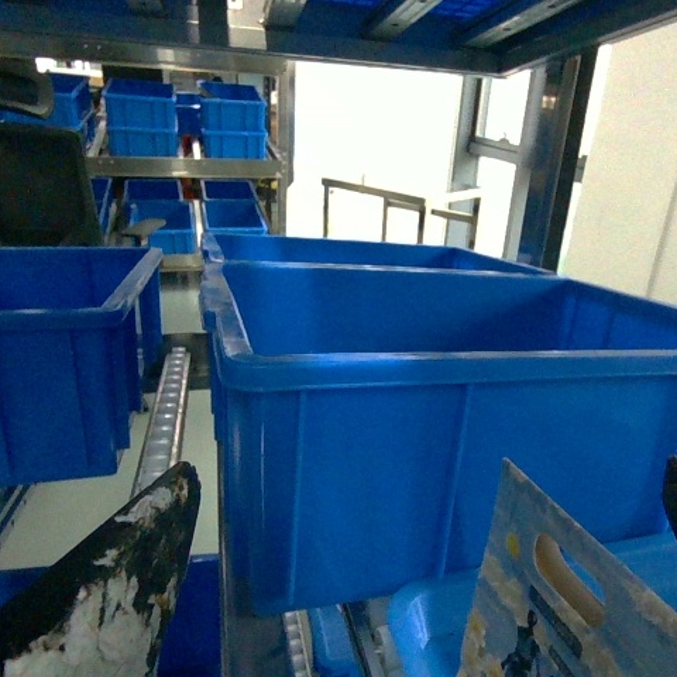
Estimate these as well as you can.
I need to center on the gift bag. Shift left or right? Answer in JSON.
Answer: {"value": "right"}
The big blue bin located at (x=380, y=391): left or right of the hand? Answer in JSON.
Answer: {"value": "left"}
How far does the hand need to go straight ahead to be even with the big blue bin located at (x=380, y=391)? Measure in mm. Answer in JSON.
Answer: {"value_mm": 188}
would 100 mm of forward travel leave the gripper short of the gift bag
Answer in JSON.
Answer: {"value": false}
